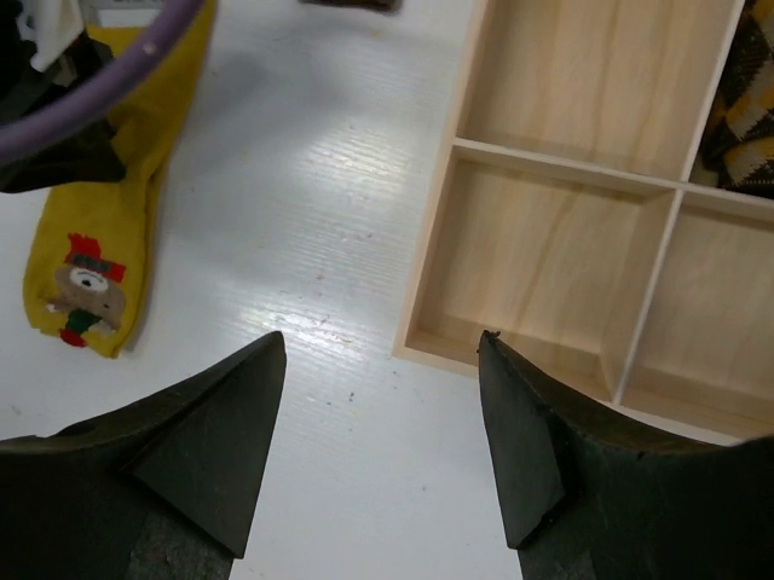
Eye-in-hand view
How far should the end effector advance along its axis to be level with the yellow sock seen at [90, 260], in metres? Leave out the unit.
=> 0.133
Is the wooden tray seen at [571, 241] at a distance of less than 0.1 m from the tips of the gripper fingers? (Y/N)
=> N
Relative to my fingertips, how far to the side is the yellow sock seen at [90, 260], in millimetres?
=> 201 to the left
